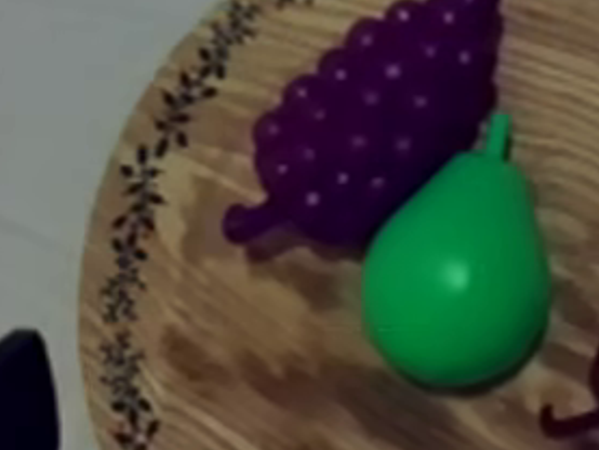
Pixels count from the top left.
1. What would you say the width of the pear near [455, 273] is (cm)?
6.2 cm
